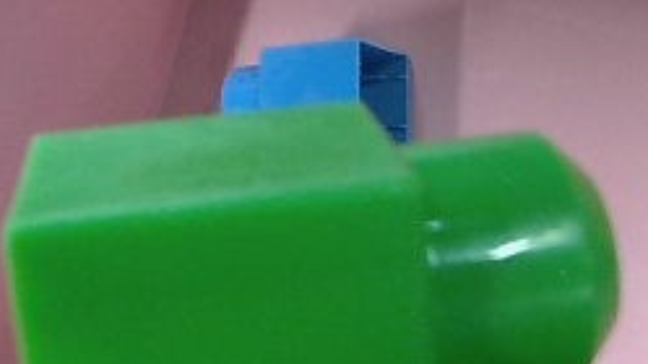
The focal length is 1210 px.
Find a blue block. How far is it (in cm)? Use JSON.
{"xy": [350, 68], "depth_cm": 36.4}
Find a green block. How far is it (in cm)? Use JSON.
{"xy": [256, 297], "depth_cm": 11.7}
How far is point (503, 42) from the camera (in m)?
0.374
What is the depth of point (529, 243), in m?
0.132
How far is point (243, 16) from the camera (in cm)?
43.3
